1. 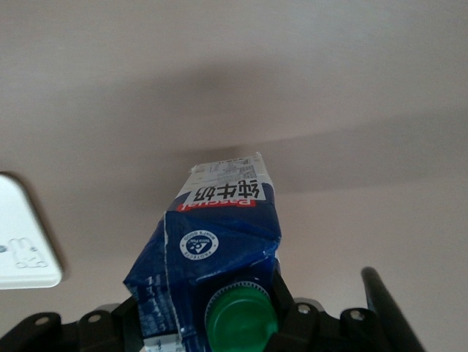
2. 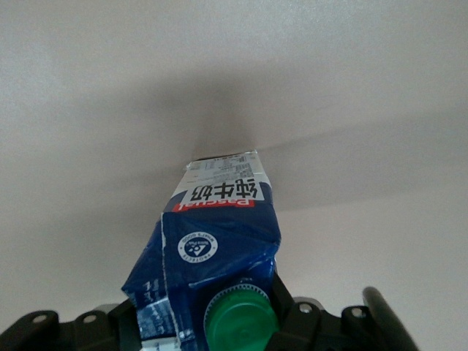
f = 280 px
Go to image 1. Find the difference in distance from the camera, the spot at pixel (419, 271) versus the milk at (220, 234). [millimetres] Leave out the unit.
283
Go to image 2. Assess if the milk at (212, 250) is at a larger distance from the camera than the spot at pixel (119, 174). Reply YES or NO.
NO
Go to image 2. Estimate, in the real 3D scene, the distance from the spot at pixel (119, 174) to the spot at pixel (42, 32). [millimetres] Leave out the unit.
147
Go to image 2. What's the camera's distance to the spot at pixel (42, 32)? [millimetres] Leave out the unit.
253
